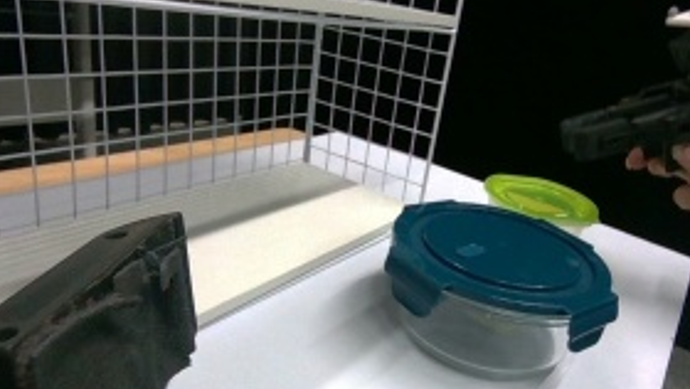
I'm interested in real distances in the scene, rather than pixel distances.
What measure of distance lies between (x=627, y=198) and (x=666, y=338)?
935 millimetres

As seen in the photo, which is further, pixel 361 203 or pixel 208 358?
pixel 361 203

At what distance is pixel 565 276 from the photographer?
0.315m

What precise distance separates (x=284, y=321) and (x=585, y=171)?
1119 mm

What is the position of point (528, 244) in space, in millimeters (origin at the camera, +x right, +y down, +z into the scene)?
(125, 35, 353)

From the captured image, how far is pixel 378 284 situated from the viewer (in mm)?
416

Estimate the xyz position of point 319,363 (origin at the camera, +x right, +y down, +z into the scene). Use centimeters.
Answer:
(-1.5, 10.1, 32.0)

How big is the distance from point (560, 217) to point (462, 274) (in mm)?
170

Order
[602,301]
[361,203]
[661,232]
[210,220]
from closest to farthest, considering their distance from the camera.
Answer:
[602,301], [210,220], [361,203], [661,232]

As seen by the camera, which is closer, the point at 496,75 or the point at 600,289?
the point at 600,289

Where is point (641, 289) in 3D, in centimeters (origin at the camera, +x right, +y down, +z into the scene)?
(27.5, 8.8, 46.5)

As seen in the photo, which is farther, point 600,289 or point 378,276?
point 378,276

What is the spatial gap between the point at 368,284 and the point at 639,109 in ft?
0.826

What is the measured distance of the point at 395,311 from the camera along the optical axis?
0.382 m

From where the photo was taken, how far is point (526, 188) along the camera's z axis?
19.52 inches

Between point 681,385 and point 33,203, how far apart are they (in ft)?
4.649

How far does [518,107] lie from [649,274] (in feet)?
2.982

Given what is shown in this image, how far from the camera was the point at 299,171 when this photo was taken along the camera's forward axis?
23.05 inches

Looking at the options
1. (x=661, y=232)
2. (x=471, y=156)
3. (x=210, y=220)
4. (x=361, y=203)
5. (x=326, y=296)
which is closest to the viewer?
(x=326, y=296)

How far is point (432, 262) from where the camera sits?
318 mm

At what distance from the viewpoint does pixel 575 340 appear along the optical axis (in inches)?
11.68

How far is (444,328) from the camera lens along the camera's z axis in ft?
1.101

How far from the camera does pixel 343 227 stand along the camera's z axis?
47.0 centimetres
